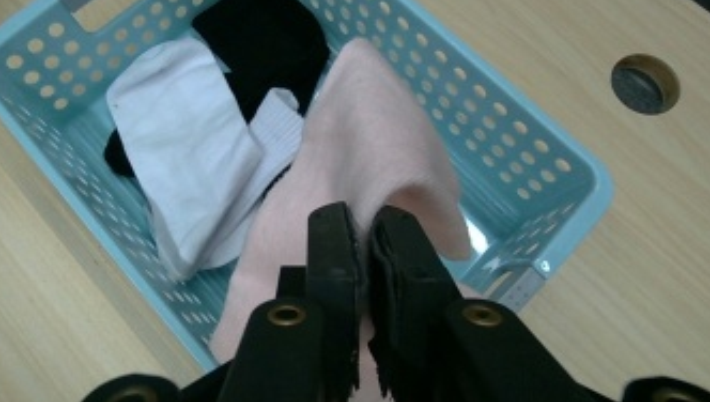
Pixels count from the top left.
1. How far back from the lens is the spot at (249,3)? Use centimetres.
34.4 cm
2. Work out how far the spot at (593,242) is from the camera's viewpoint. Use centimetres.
32.1 cm
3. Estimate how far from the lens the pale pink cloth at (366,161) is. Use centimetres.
11.3 cm
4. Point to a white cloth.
(187,140)
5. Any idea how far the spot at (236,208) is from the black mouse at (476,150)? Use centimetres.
not in frame
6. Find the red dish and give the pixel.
no red dish in this image
